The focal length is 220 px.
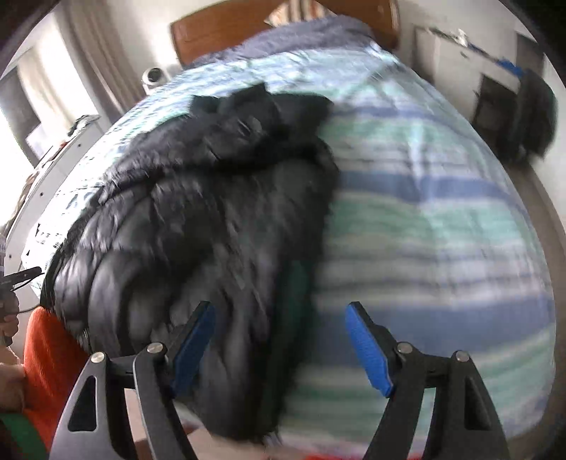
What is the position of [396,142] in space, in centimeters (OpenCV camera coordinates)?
(19.6, -17.0, 29.3)

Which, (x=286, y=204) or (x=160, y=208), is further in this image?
(x=160, y=208)

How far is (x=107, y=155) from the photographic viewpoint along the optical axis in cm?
53.2

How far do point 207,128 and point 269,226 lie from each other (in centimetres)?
26.0

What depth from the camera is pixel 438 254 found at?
0.602 feet

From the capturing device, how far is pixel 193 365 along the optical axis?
0.249 ft

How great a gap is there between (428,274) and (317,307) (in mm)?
114

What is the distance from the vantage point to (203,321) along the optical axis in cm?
9.4

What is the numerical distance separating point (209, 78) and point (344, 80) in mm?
717

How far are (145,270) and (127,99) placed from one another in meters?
2.504

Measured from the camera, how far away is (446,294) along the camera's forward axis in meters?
0.156

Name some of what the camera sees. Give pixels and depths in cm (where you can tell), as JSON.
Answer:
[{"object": "jacket", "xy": [212, 212], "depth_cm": 23.4}, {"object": "headboard", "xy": [219, 32]}]

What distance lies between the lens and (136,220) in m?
0.231

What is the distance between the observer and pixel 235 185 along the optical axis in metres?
0.256

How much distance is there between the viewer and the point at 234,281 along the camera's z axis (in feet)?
0.509

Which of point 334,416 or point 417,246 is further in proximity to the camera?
point 417,246

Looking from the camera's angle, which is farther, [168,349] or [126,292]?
[126,292]

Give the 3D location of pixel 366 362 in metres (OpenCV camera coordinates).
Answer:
(0.038, 0.050, 0.078)
